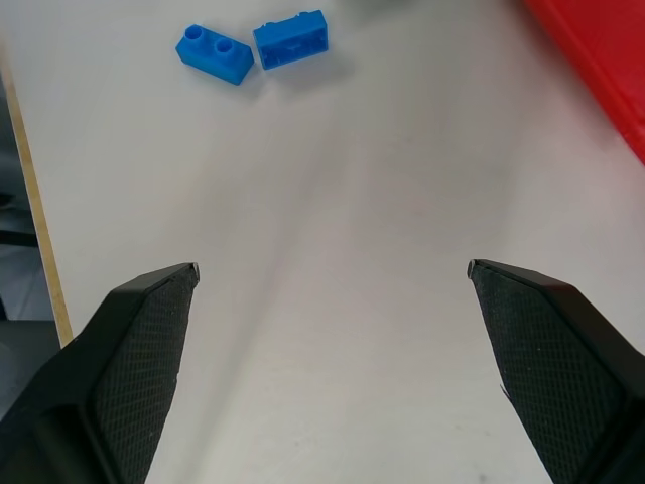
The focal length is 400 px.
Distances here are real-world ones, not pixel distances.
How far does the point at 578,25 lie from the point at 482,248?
0.310 ft

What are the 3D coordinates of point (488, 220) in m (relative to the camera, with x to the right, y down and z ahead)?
(0.073, -0.009, 0.169)

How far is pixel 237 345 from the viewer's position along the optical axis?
16.5cm

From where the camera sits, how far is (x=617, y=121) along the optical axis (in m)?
0.156

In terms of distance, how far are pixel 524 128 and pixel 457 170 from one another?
0.120 ft

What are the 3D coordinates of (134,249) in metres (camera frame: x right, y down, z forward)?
(-0.083, 0.004, 0.180)

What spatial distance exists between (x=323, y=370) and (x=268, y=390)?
0.023 meters

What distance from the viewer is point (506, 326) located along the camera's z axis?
3.41 inches

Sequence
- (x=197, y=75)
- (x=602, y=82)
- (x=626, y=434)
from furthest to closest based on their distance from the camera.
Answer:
(x=197, y=75)
(x=602, y=82)
(x=626, y=434)

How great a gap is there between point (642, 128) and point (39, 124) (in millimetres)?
268

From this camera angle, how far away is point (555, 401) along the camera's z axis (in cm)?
6.9

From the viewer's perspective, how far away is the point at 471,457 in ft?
0.469

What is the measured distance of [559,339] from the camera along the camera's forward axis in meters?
0.068

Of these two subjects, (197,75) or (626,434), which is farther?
(197,75)

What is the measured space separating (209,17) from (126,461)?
213mm

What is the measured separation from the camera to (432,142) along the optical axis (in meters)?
0.180

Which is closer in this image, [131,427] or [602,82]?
[131,427]

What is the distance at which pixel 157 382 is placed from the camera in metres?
0.077

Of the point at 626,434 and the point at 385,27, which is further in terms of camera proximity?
the point at 385,27

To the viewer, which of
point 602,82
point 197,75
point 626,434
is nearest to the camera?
point 626,434

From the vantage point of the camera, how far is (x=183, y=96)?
198 mm

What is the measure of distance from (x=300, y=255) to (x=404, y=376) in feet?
0.212

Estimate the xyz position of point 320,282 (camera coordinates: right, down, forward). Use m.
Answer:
(0.002, 0.018, 0.169)
